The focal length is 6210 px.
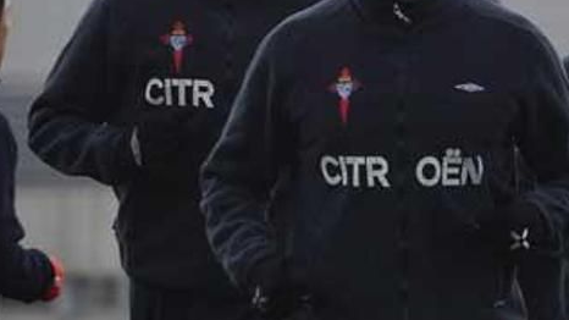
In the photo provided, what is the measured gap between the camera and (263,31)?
664 inches

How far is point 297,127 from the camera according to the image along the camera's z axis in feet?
46.2

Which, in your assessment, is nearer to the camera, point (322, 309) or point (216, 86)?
point (322, 309)

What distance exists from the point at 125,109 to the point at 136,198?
0.26 meters

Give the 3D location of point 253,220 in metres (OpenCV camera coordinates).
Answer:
(-0.07, 0.14, 13.97)

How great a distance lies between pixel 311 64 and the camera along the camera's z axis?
14008 mm

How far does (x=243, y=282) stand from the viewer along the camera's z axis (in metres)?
13.7

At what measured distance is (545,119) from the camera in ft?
46.6

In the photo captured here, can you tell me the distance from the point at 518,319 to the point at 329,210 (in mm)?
627

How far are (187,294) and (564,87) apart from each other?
2.58 metres

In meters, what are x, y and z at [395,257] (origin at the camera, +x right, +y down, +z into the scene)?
(0.25, 0.22, 13.76)

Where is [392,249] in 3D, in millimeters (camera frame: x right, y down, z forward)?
(239, 199, 13757)

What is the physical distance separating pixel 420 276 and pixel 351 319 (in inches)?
7.3

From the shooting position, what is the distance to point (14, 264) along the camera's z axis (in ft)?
53.8

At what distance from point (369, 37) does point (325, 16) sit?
7.5 inches

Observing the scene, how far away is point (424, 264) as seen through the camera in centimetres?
1377

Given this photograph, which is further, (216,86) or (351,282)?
(216,86)

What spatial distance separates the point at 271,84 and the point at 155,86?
2623 mm

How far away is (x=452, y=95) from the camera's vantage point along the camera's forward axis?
45.5 ft

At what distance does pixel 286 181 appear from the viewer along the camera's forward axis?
14.2 m
